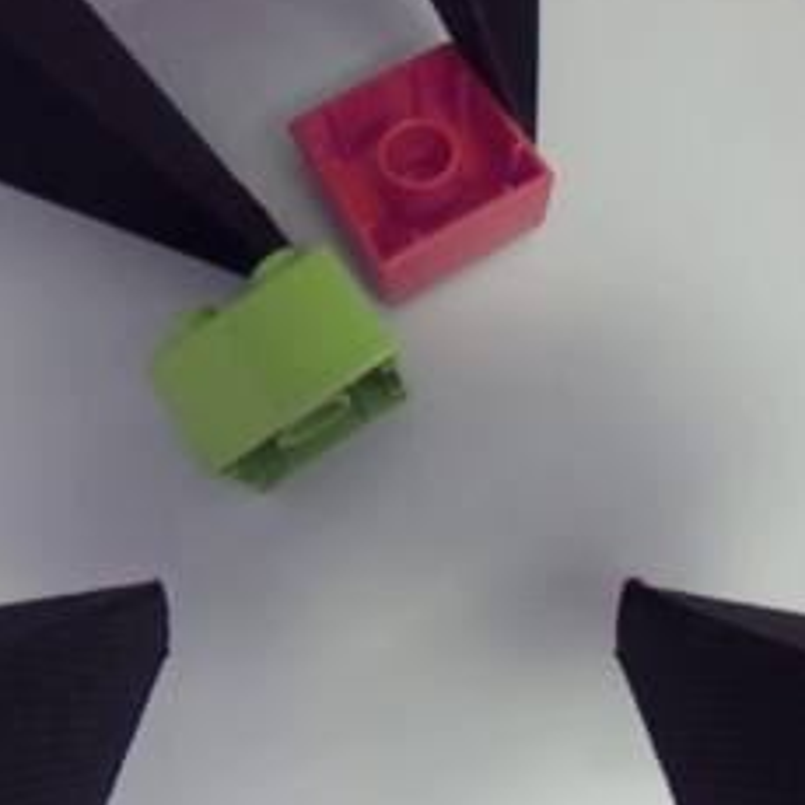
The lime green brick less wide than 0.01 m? No
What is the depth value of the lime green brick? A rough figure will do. 0.11 m
